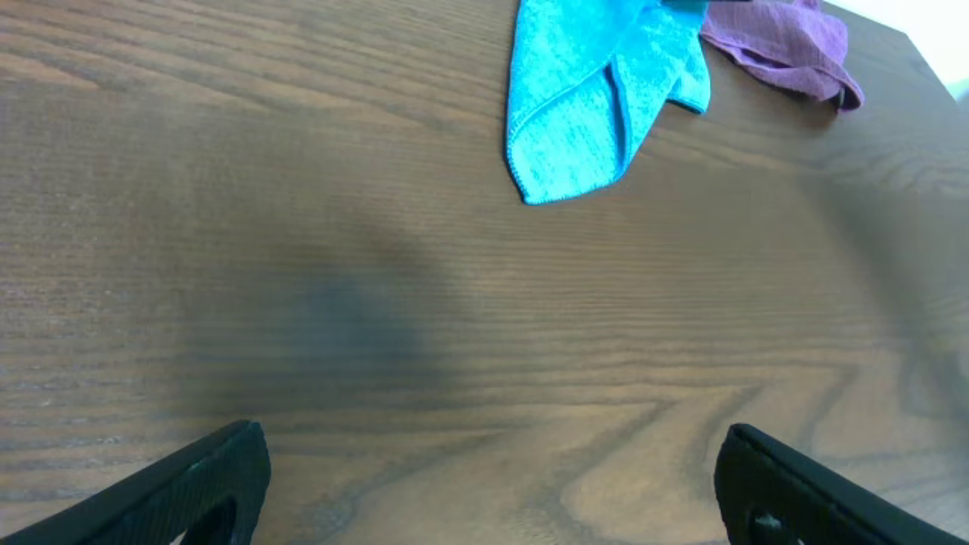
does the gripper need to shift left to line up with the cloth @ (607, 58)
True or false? False
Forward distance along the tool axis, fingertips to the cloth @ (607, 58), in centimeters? Something like 35.3 cm.
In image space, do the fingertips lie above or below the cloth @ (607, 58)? The fingertips appear below the cloth @ (607, 58) in the frame.
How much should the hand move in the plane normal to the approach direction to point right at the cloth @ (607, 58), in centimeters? You'd move 9.5 cm right and 5.4 cm up.
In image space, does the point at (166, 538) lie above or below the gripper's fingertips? The point at (166, 538) appears below the gripper's fingertips in the picture.
